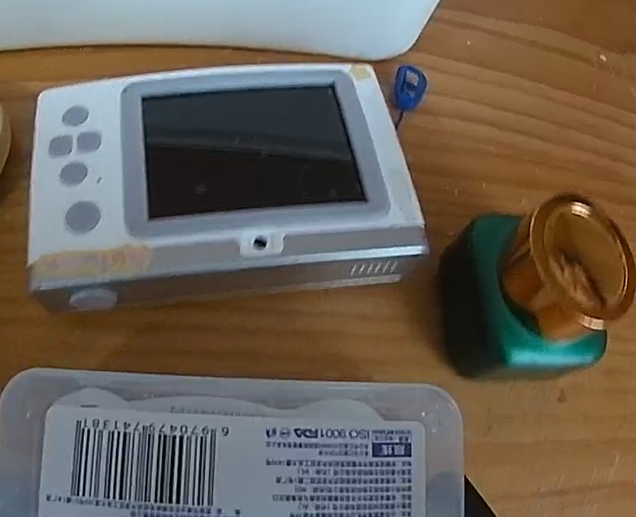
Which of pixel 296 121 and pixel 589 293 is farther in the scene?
pixel 296 121

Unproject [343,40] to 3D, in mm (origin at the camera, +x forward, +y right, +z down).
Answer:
(159, 10, -69)

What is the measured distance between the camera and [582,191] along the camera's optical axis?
0.561ft

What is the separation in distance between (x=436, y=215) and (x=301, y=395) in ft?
0.263

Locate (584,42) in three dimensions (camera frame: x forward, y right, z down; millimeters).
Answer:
(211, 125, -101)

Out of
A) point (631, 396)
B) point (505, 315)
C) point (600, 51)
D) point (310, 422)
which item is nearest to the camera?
point (310, 422)

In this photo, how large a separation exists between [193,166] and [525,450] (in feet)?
0.365

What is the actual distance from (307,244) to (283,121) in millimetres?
33

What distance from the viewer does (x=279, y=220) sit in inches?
4.53

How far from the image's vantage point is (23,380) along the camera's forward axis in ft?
0.276

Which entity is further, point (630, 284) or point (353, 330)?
point (353, 330)

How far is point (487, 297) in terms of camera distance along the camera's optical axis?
119 millimetres

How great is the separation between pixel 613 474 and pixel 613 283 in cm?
6.8

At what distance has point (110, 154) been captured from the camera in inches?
4.49

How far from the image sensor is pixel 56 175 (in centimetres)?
11.0

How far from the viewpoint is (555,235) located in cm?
10.6

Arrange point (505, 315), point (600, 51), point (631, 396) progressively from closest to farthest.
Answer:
point (505, 315) < point (631, 396) < point (600, 51)

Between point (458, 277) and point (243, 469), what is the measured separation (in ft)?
0.242

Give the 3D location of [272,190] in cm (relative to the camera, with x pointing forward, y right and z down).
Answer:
(11.8, -1.0, -1.5)

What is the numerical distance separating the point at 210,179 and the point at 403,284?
5.8 cm

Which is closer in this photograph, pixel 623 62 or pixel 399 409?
pixel 399 409

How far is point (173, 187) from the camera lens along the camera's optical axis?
11.3 cm

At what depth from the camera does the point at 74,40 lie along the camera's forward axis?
15.0 centimetres
